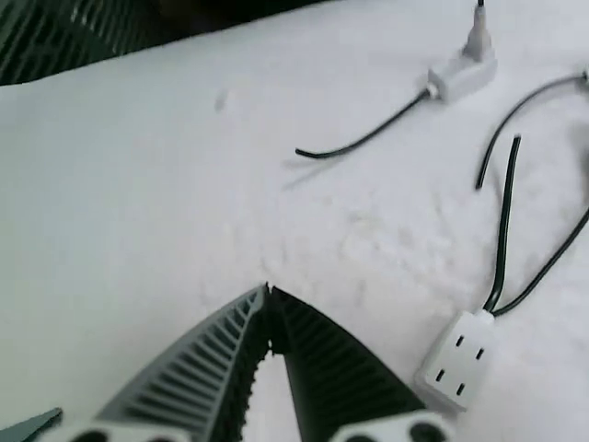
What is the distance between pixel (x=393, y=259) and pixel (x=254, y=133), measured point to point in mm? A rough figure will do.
148 mm
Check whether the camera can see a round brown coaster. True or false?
false
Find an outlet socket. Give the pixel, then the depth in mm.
(x=456, y=362), 235 mm
